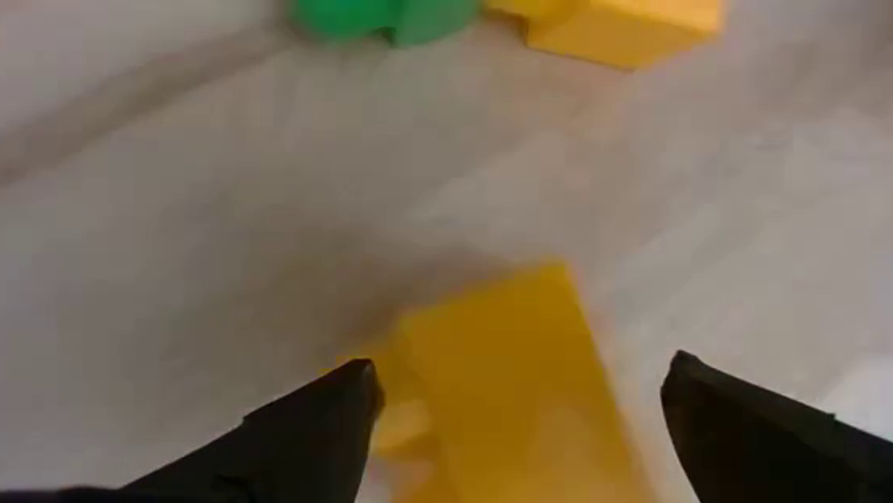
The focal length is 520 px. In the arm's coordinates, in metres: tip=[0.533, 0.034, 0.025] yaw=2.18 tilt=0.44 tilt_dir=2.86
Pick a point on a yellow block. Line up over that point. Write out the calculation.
Yellow block: at (532, 497)
Spot straight below the gripper: (514, 375)
Offset right in the picture ≈ -0.001 m
Offset up in the picture ≈ -0.021 m
Picture right, in the arm's axes = (cos(yaw), sin(yaw)) = (cos(2.18), sin(2.18)) = (-0.572, 0.820)
Picture up, in the arm's axes = (-sin(yaw), cos(yaw)) = (-0.820, -0.572)
Move = offset right * picture right + offset up * picture up = -0.001 * (-0.572, 0.820) + (-0.021) * (-0.820, -0.572) = (0.018, 0.011) m
New position = tip + move = (0.533, 0.034) + (0.018, 0.011) = (0.551, 0.045) m
Length of the move = sqrt(0.018^2 + 0.011^2) = 0.021 m
Already lined up (within 0.02 m)? 0.021 >= 0.02, so no
